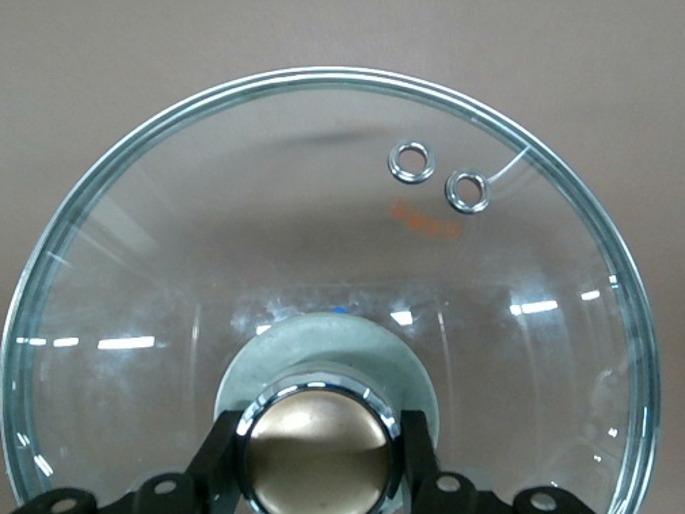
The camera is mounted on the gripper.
<question>distance from the spot at x=669, y=255 to the spot at x=666, y=438? [cm] Round it.</question>
<answer>about 13 centimeters</answer>
<question>distance from the spot at x=388, y=332 to the spot at x=569, y=200? [cm] Round it.</question>
<answer>about 8 centimeters</answer>
<question>distance from the spot at x=105, y=240 to the spot at x=296, y=12? [cm] Round it.</question>
<answer>about 18 centimeters</answer>
<question>What's the depth of the spot at x=669, y=255 in this frame? [cm] Round it.</question>
<answer>about 32 centimeters</answer>
